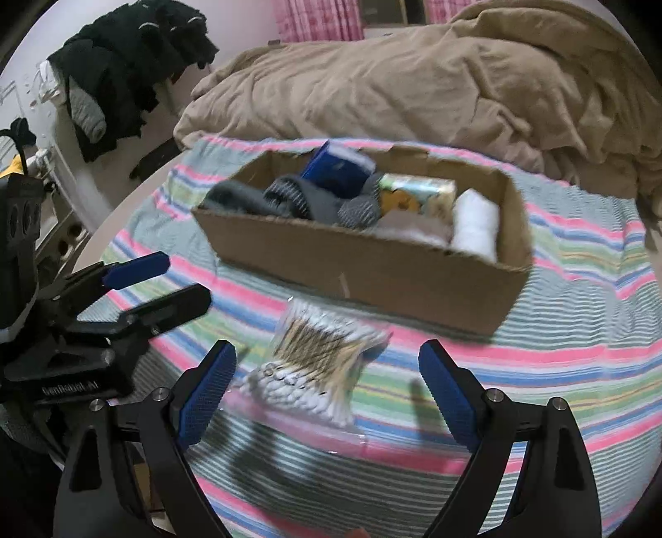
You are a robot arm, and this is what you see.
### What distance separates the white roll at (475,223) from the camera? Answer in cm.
15.7

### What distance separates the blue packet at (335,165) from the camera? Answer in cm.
20.0

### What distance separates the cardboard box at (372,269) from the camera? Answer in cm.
14.6

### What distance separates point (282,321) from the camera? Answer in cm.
16.8

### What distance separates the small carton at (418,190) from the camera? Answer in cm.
19.2

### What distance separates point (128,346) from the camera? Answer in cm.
7.9

